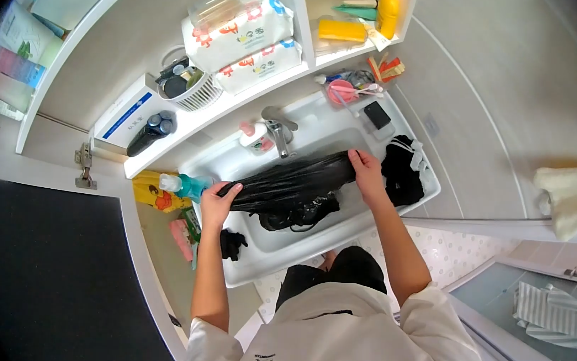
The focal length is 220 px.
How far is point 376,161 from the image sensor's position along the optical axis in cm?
46.2

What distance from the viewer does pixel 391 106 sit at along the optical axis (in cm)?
65.8

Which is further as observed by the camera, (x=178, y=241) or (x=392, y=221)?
(x=178, y=241)

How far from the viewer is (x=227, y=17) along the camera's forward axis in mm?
230

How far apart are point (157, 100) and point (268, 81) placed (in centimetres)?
23.1

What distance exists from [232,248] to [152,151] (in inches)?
16.25

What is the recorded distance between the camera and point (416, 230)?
1.320m

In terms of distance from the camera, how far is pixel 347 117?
2.428 feet

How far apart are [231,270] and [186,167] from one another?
398mm

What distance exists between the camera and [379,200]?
0.417 meters

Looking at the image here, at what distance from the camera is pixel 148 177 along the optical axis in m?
0.667

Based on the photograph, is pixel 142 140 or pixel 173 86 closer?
pixel 173 86

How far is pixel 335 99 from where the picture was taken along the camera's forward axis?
24.43 inches

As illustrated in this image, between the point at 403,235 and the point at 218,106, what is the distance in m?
0.467

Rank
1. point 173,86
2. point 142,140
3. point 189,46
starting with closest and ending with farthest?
point 189,46 → point 173,86 → point 142,140

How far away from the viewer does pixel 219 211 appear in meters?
0.488

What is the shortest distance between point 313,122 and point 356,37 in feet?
1.398

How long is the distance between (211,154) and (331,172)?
425 millimetres

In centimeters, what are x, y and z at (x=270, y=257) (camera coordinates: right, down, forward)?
(-6.1, 25.2, 69.1)

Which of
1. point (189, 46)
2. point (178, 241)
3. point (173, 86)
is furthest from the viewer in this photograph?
point (178, 241)

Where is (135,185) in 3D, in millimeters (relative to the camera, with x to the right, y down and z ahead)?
(-552, 16, 652)

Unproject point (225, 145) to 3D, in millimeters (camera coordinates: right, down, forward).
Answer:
(-209, -116, 708)
